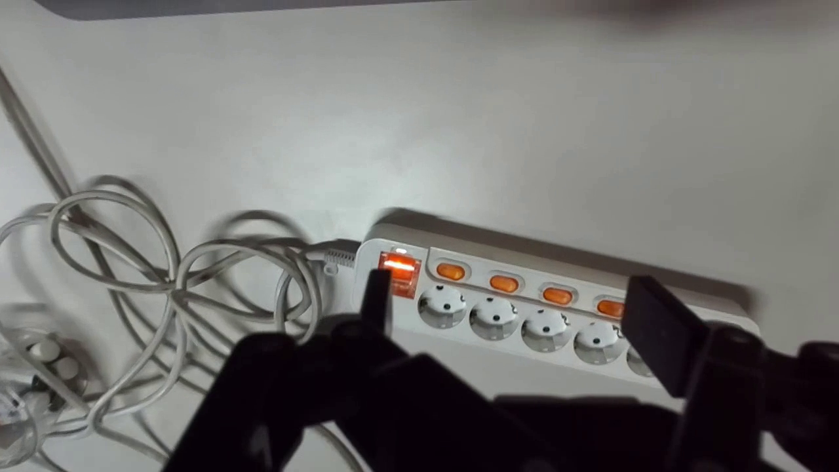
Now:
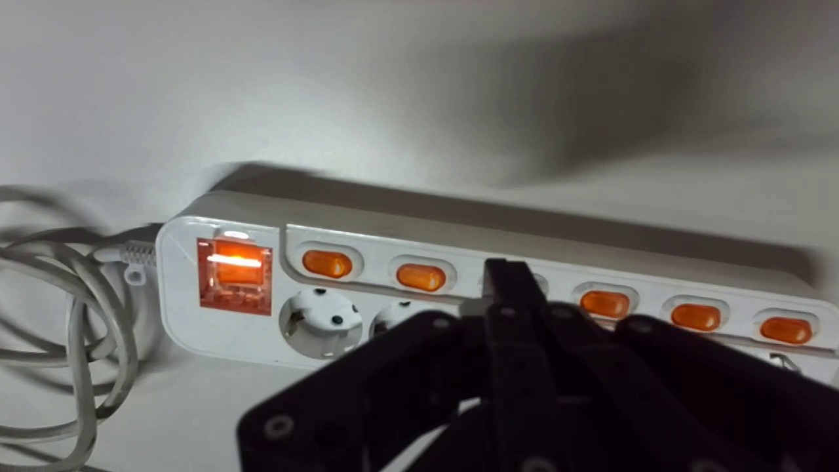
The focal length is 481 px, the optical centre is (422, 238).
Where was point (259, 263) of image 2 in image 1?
[412, 268]
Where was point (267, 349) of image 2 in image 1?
[408, 320]
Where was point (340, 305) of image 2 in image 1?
[451, 297]
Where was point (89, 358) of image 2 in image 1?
[285, 318]
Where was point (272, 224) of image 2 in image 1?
[423, 246]
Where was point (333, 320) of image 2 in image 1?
[444, 306]
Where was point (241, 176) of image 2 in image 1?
[397, 215]
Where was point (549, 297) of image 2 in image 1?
[579, 301]
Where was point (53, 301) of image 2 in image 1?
[269, 282]
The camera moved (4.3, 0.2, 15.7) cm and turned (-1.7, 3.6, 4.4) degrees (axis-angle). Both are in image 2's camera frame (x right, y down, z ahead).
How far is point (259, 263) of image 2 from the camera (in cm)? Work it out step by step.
In image 1: (412, 268)
Lens distortion: small
With the camera's turn undone = (412, 268) rotated by (1.7, -3.6, -4.4) degrees = (384, 256)
Disparity in x = 384 − 259 = 125 px
Pixels from centre = 384 − 422 = -38 px
Depth = (focal length × move right − pixels from centre × move ahead) / disparity = (481 × 4.3 − (-38) × 15.7) / 125 = (2068.3 − (-596.6)) / 125 = 2664.9 / 125 = 21.3 cm
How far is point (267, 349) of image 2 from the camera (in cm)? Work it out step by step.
In image 1: (408, 320)
Lens distortion: small
With the camera's turn undone = (408, 320) rotated by (1.7, -3.6, -4.4) degrees = (384, 308)
Disparity in x = 384 − 267 = 117 px
Pixels from centre = 384 − 422 = -38 px
Depth = (focal length × move right − pixels from centre × move ahead) / disparity = (481 × 4.3 − (-38) × 15.7) / 117 = (2068.3 − (-596.6)) / 117 = 2664.9 / 117 = 22.8 cm
